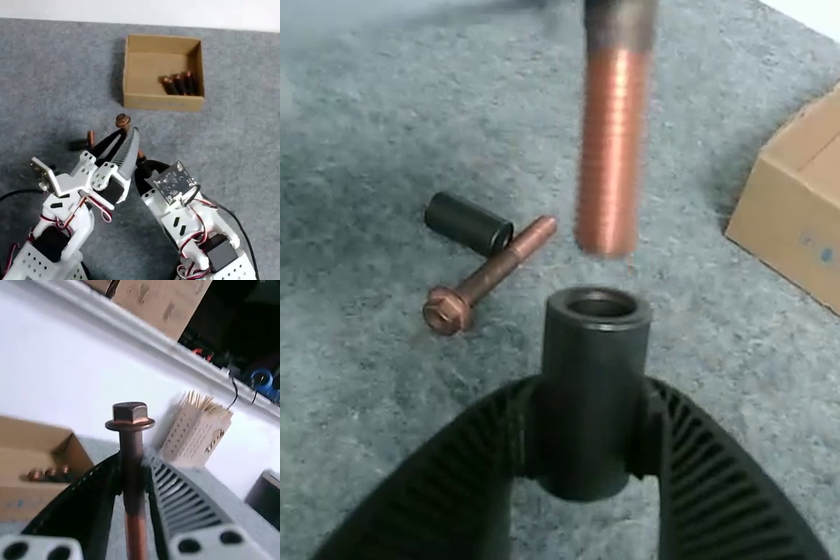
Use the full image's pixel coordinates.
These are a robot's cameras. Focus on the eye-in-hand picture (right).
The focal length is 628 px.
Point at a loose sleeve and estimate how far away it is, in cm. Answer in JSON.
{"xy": [469, 222], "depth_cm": 26.2}
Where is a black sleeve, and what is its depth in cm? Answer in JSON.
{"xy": [594, 379], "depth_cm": 10.9}
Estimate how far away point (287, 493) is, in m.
0.196
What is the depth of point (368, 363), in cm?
22.8
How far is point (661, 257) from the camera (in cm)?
28.6
